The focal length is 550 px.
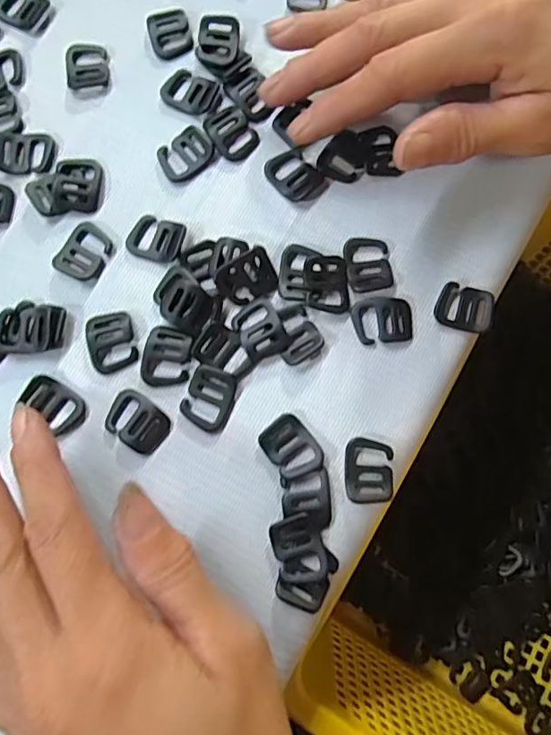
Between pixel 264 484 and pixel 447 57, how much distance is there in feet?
0.541

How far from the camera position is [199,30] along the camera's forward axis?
0.232 m

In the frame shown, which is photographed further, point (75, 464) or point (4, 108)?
point (4, 108)

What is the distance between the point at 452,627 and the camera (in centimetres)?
32.1

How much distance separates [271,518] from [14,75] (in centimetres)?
21.8

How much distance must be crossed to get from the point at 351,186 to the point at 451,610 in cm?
24.8

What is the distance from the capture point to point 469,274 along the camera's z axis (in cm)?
21.7

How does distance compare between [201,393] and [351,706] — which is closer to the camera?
[201,393]

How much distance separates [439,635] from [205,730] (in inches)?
8.26

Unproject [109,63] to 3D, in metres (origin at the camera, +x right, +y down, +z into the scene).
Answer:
(-0.073, -0.135, 0.235)

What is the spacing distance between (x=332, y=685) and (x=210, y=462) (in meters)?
0.124

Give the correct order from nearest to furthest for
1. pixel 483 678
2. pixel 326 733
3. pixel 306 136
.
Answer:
1. pixel 306 136
2. pixel 326 733
3. pixel 483 678

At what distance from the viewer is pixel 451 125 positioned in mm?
182

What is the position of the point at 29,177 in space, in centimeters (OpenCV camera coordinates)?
(-10.4, -8.0, 22.8)

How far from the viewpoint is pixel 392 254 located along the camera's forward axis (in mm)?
219

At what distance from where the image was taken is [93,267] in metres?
0.221

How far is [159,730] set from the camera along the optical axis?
0.151m

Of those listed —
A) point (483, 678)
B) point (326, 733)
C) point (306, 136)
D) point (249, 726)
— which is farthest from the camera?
point (483, 678)

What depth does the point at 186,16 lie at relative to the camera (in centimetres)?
23.5

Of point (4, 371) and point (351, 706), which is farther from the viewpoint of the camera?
point (351, 706)

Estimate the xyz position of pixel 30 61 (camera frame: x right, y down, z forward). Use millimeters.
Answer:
(-108, -136, 236)

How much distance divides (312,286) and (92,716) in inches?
5.96

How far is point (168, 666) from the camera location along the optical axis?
15.6cm
